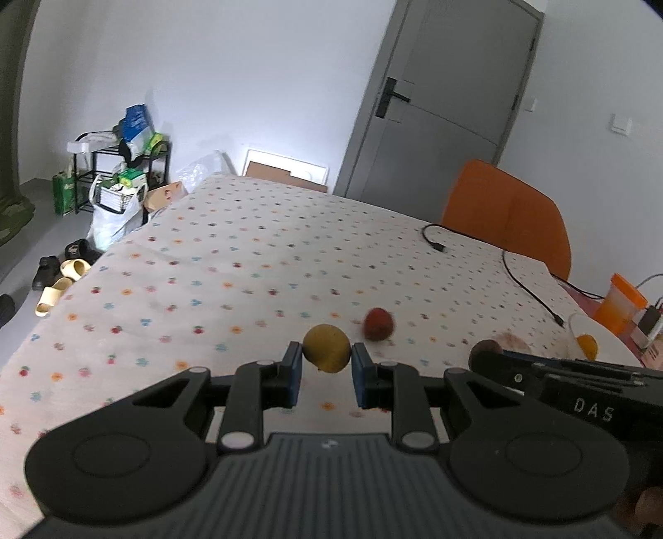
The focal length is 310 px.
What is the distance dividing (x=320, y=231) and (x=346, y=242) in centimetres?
3.4

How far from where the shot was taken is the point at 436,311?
293 millimetres

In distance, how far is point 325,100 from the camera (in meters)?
1.432

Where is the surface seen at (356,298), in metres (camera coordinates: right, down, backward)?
(0.023, 0.019, -0.273)

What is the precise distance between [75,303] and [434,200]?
1796 mm

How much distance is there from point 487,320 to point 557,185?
125.0cm

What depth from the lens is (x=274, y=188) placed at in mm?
469

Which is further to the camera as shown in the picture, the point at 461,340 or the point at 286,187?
the point at 286,187

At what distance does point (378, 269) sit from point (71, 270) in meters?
1.386

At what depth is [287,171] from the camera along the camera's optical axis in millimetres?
1587

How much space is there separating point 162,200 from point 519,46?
221.8 centimetres

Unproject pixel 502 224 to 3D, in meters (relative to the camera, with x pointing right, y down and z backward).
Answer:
(0.469, -0.145, -0.744)

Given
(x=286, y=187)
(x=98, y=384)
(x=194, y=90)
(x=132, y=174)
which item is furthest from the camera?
(x=194, y=90)

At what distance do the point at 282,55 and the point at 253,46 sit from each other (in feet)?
0.560

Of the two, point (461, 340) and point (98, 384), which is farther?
point (461, 340)

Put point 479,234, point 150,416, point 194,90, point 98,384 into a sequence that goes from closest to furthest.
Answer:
point 150,416, point 98,384, point 479,234, point 194,90

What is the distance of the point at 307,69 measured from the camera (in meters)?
1.339

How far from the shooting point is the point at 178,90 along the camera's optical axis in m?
1.342

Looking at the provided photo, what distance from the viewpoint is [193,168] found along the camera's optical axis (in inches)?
54.22

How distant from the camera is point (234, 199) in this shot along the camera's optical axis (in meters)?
0.387

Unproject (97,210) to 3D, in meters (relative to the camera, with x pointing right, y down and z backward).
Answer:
(-1.175, -0.340, -1.215)

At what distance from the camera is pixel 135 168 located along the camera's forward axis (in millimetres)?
1347

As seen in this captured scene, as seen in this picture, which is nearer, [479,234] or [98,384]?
[98,384]
